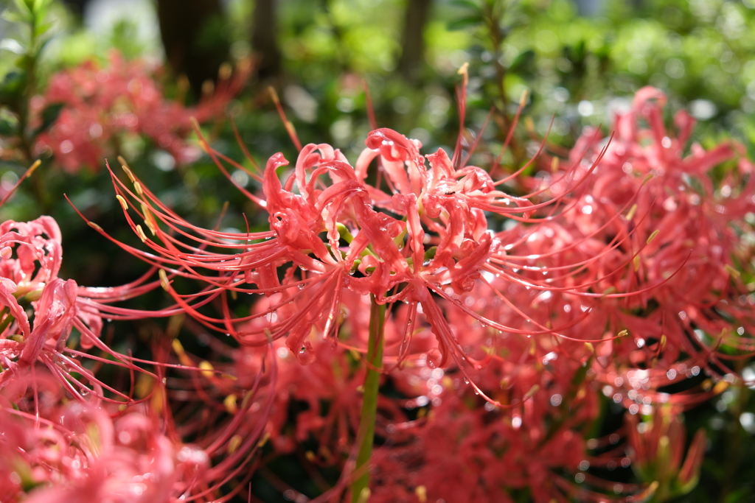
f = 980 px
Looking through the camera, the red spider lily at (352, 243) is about 12.8 in away.
